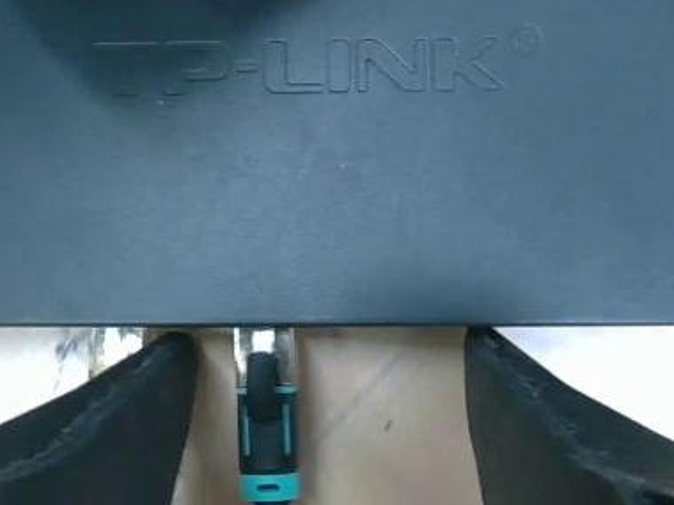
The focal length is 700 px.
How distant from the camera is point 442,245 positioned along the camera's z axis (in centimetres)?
12.3

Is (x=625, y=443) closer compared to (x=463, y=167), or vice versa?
(x=625, y=443)

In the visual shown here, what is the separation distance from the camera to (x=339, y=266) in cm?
12.4

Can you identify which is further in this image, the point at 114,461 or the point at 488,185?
the point at 488,185

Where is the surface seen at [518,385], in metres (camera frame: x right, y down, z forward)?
(0.028, 0.020, 0.107)

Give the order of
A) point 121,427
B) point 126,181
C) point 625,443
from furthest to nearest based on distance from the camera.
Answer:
point 126,181
point 121,427
point 625,443

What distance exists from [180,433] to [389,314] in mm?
50

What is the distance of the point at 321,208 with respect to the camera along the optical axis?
12.7 cm

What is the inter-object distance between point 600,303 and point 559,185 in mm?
22

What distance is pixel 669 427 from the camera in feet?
0.464

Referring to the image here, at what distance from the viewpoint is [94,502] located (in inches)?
3.72

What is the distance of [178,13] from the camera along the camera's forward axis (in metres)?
0.131

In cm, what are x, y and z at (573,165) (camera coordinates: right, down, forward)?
(4.2, -1.5, 12.4)

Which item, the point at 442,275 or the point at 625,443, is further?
the point at 442,275

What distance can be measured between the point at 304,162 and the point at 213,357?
1.95 inches

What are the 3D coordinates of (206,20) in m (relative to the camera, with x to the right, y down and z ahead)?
(-0.024, -0.043, 0.131)

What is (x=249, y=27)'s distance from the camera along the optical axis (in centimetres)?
13.0

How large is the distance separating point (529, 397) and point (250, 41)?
0.080 metres

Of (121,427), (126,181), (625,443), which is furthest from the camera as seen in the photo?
(126,181)

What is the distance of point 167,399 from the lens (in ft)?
0.425

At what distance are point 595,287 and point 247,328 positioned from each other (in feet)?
0.210

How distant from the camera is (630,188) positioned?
123mm

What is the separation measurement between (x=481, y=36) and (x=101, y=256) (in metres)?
0.080
